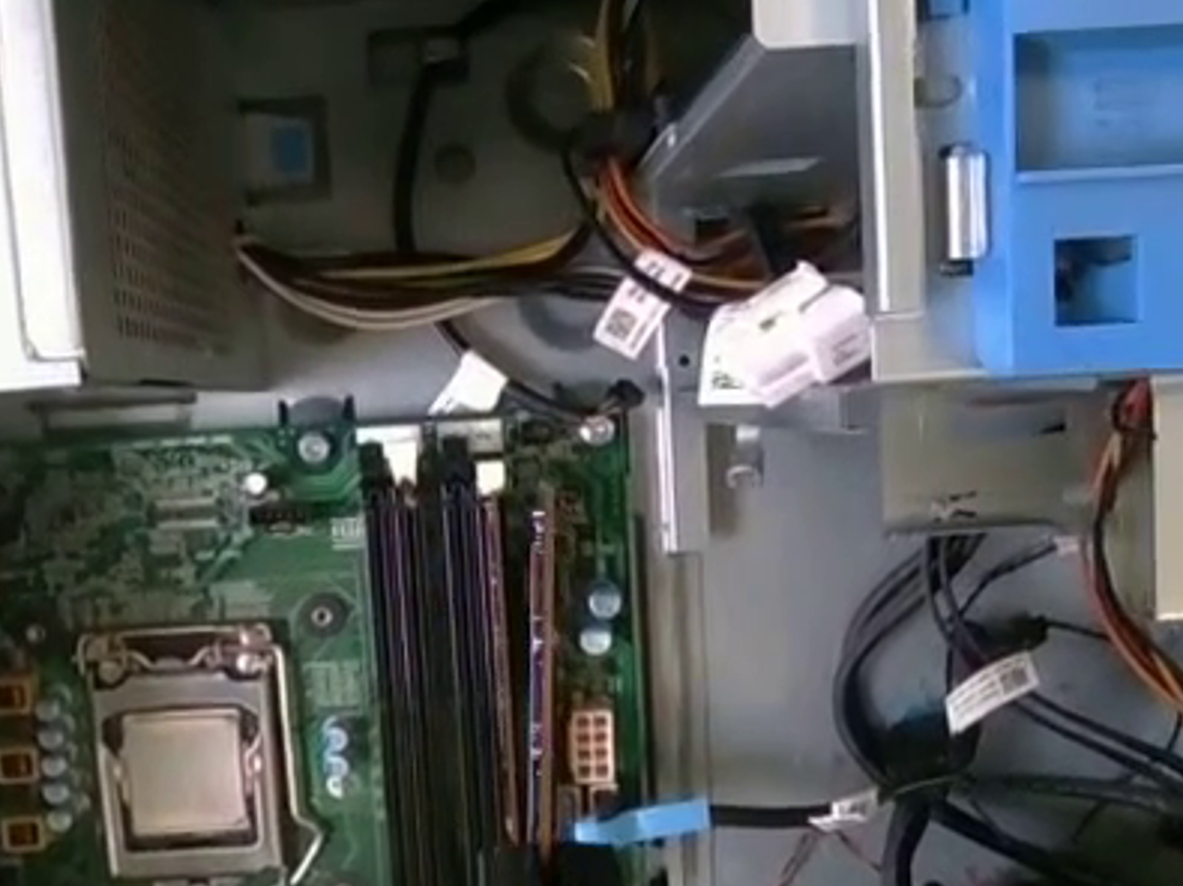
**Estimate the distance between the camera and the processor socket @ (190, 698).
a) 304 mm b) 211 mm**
a)

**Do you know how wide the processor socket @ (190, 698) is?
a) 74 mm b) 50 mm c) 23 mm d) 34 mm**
b)

